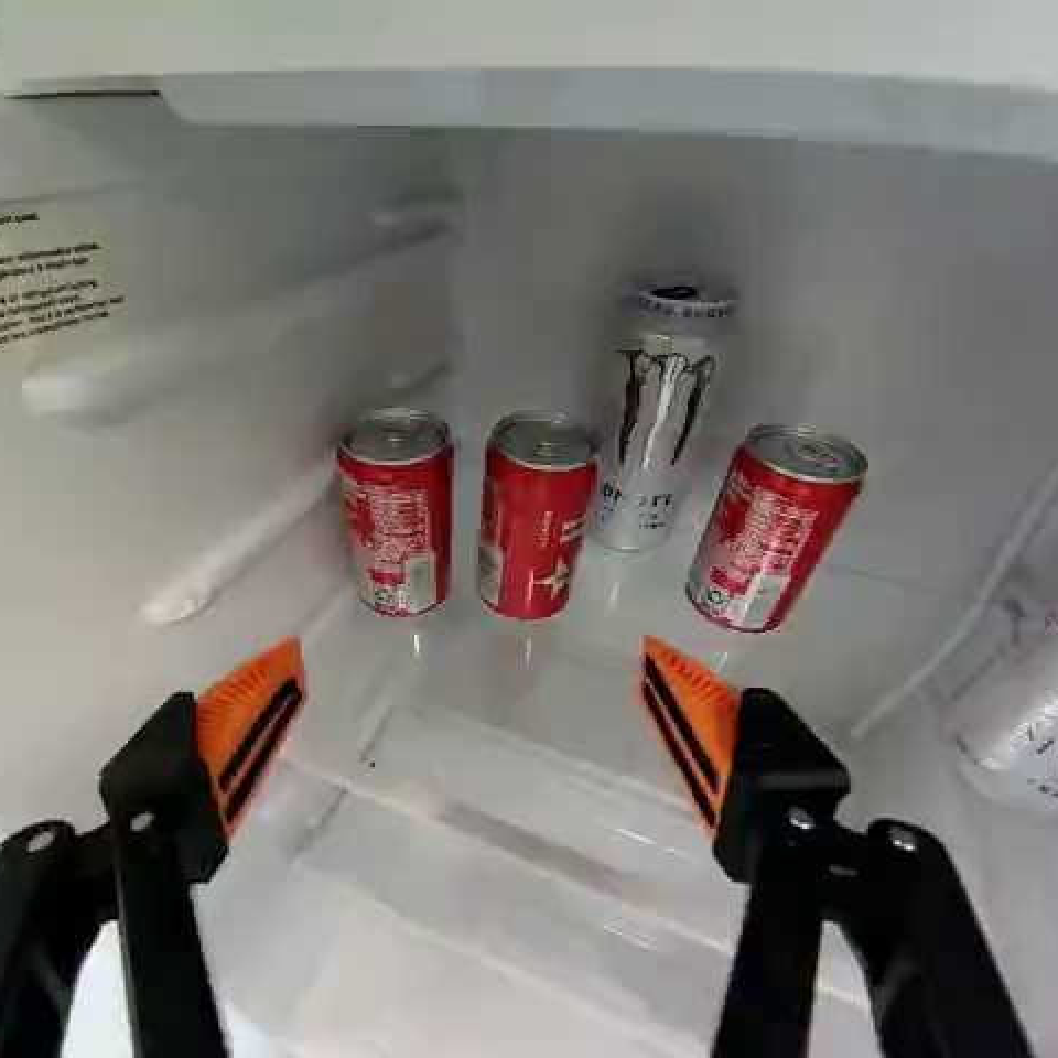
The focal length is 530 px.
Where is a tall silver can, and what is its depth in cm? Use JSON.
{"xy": [677, 320], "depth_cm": 26.1}
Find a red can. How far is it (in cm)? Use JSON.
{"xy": [790, 490], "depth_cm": 24.2}
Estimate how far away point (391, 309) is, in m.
0.289
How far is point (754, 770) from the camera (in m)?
0.117
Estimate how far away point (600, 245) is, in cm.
31.2
